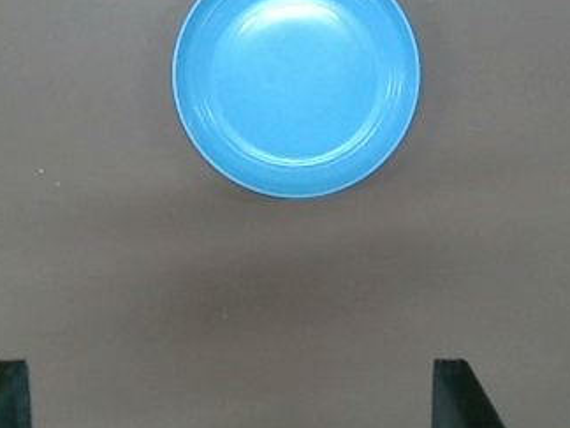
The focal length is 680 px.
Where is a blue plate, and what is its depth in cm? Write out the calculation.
Position in the image: (296, 57)
Edge pixels: (173, 74), (419, 74)
Apparent size = 419 - 173 = 246 px
Real size ≈ 19.8 cm
Distance = focal length * real size / apparent size = 680 * 19.8 / 246 = 54.7 cm
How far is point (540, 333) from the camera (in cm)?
59.9
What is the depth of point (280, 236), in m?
0.587
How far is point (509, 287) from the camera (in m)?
0.594
